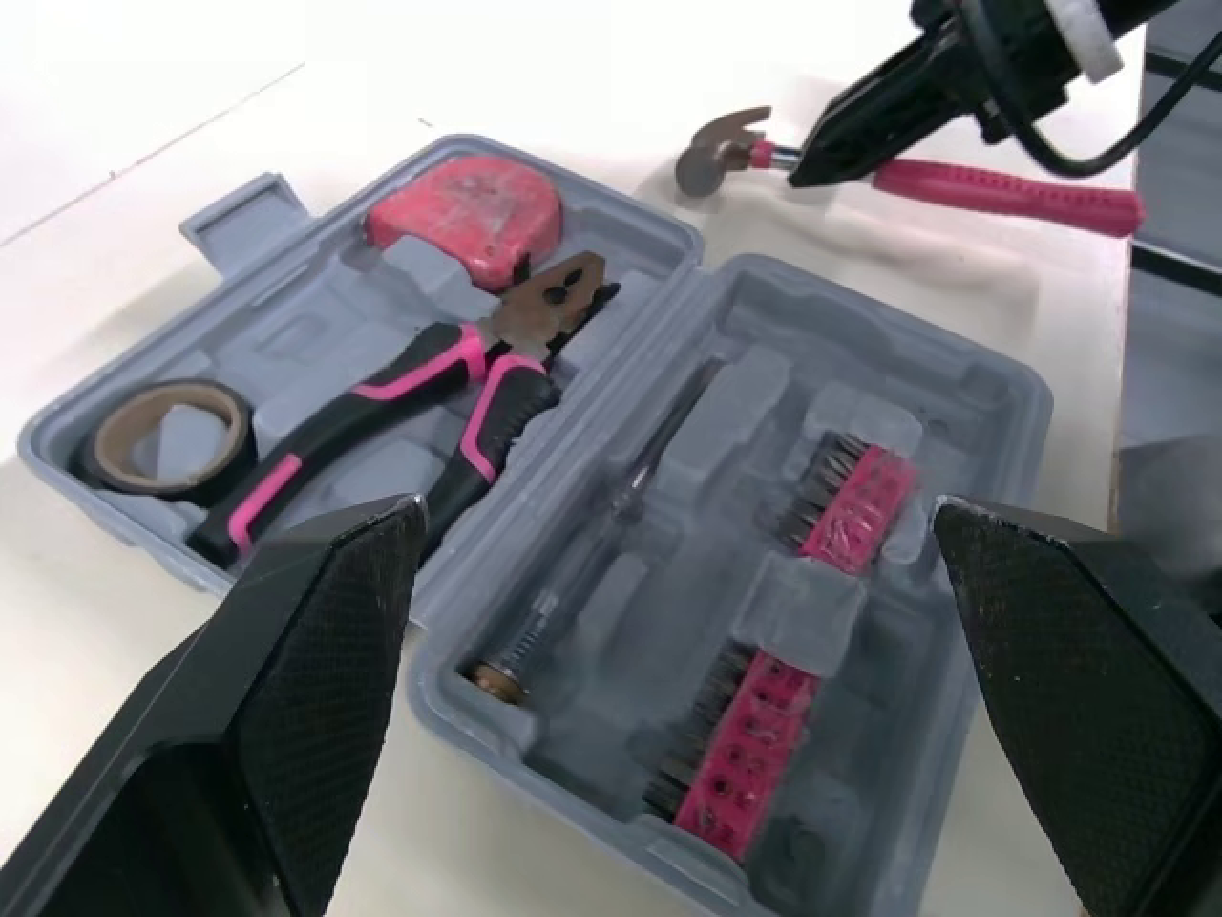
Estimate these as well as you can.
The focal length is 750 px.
Input: If the photo were rotated a quarter turn clockwise, would the tool case at (312,306) end up nearer the bottom or top? Return JSON.
Output: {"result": "top"}
Input: If you pull the tape roll toward the centre of the photo, on which side of it are you, right or left? Return JSON.
Output: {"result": "right"}
